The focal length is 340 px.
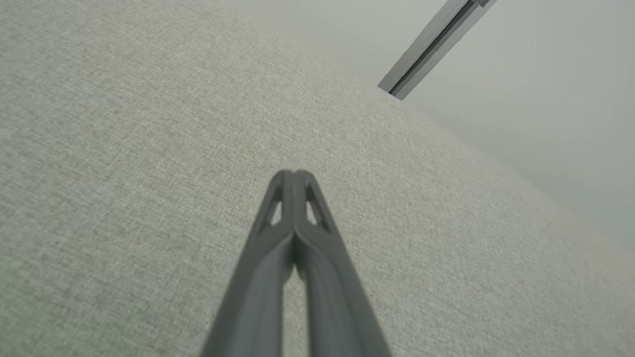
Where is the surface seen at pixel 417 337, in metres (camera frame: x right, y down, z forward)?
(0.055, 0.088, 0.195)

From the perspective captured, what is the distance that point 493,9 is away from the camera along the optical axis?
59.1 cm

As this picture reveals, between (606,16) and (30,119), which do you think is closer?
(30,119)

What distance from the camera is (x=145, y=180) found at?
0.168 m

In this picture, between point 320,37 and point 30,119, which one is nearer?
point 30,119

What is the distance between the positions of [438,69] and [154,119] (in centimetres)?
62.1

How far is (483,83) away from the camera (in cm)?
68.1

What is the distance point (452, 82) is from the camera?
0.694 meters

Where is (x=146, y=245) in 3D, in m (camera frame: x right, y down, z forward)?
(-0.076, 0.030, 0.150)

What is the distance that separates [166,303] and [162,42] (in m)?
0.192

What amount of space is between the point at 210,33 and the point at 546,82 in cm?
65.1

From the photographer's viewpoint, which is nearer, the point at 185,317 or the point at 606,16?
the point at 185,317

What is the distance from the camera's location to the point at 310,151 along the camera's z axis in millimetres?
247

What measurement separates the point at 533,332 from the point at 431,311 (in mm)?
97

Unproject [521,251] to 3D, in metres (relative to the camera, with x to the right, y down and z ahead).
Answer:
(0.179, 0.064, 0.310)

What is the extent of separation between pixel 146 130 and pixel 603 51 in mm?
765

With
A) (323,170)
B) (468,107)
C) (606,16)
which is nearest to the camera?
(323,170)

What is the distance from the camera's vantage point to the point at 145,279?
0.467 ft

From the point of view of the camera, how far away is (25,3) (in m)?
0.202

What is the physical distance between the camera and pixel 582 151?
73.3 cm

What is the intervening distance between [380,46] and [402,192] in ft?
1.550

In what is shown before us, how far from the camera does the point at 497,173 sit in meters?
0.392

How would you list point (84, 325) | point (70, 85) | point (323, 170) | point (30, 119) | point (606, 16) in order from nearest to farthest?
1. point (84, 325)
2. point (30, 119)
3. point (70, 85)
4. point (323, 170)
5. point (606, 16)
